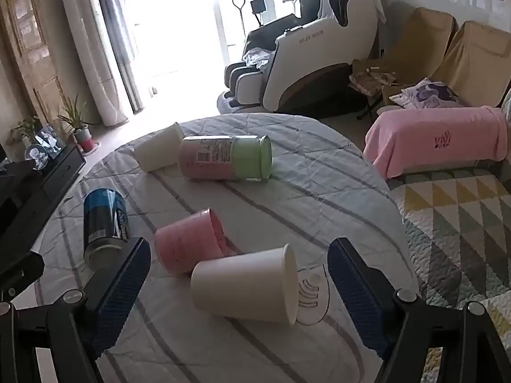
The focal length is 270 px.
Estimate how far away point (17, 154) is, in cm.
159.7
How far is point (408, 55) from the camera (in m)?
1.558
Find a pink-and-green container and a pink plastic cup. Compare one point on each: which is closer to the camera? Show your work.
Pink-and-green container: at (225, 159), depth ≈ 38.0 cm
Pink plastic cup: at (190, 241), depth ≈ 26.6 cm
Compare the depths: 26.6 < 38.0
Closer to the camera: pink plastic cup
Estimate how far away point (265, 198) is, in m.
0.370
